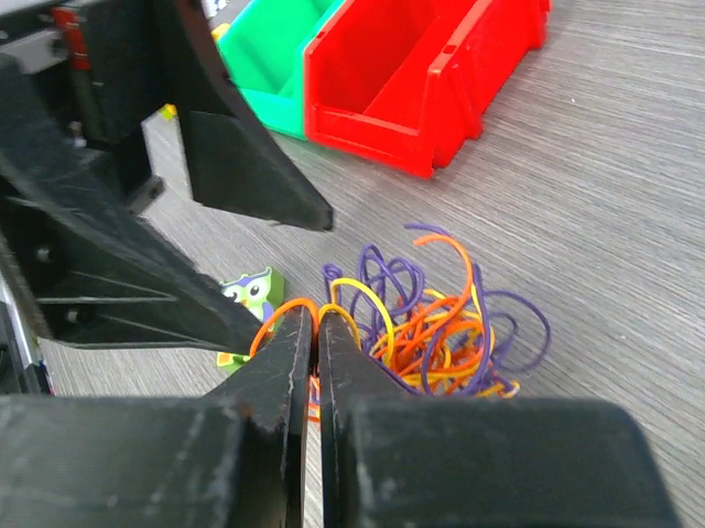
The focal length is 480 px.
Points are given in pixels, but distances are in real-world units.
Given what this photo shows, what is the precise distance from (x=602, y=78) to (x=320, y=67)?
0.634 ft

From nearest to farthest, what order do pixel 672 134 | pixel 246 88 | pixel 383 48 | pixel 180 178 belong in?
pixel 672 134 < pixel 383 48 < pixel 246 88 < pixel 180 178

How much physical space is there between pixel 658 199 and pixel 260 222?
0.908ft

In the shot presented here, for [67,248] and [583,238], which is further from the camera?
[583,238]

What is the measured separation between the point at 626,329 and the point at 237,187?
20.5cm

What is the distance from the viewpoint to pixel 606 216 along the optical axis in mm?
278

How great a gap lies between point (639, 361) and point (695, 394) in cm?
2.5

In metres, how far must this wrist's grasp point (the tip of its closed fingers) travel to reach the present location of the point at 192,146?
0.120

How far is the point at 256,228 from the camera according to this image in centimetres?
39.7

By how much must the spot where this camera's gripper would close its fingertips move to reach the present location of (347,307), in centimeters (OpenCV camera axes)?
(0.8, 1.2, 17.0)

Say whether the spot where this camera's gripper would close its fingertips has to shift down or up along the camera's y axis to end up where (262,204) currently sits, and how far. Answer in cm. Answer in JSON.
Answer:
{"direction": "up", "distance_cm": 4.7}

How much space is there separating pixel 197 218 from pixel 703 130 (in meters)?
0.380

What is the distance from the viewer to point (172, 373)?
358 mm

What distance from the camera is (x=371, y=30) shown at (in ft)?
1.224

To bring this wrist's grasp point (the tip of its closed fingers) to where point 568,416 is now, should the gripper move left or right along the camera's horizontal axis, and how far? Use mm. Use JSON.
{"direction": "right", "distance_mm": 28}

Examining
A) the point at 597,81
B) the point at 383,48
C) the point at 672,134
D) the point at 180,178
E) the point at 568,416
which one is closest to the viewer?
the point at 568,416

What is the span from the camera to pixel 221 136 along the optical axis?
212 mm

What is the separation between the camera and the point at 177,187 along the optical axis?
477 mm

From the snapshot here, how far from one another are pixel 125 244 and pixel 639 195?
0.269 m

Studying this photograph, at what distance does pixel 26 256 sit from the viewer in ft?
0.472

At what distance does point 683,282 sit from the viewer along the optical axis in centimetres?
24.5

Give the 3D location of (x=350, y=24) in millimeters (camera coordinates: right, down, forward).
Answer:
(-2, -179, 356)

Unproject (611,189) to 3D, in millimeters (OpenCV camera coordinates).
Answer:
(150, -43, 284)

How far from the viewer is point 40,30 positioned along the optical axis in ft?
0.493

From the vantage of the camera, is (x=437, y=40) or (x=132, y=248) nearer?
(x=132, y=248)

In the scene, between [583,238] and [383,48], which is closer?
[583,238]

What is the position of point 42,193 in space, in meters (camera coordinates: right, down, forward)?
(-0.086, -0.020, 0.126)
